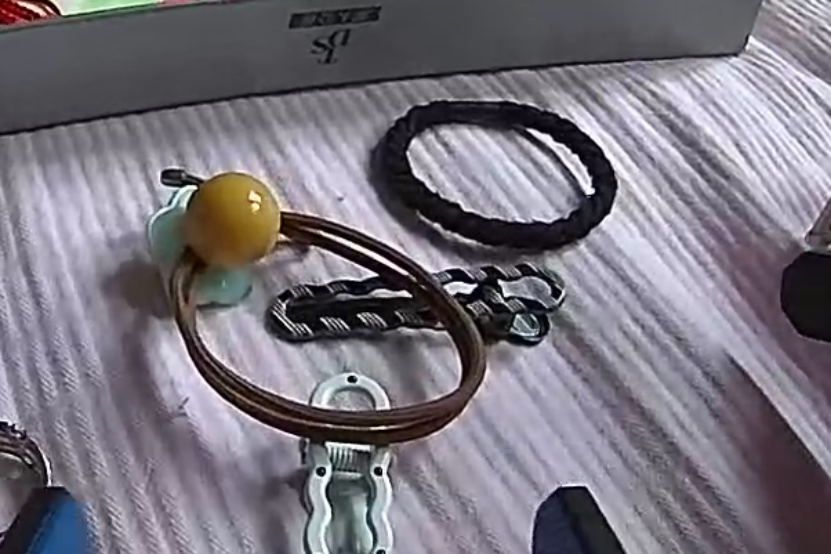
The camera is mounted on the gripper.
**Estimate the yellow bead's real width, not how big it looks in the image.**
0.7 inches

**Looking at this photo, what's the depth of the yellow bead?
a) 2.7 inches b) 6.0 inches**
b)

